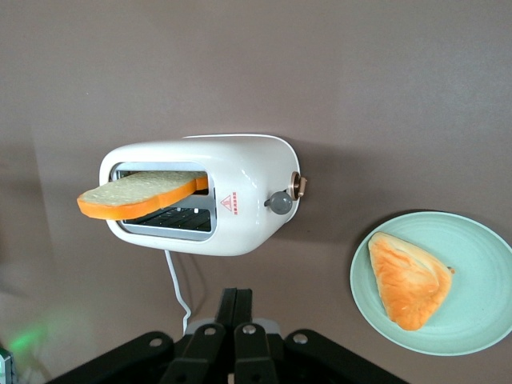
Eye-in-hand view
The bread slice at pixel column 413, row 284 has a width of 10.9 cm.
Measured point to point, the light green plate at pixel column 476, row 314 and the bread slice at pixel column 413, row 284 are 10.1 cm apart.
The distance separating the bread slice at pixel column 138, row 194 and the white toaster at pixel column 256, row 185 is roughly 11.9 cm.
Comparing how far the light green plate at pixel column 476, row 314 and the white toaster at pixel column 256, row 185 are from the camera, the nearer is the white toaster.
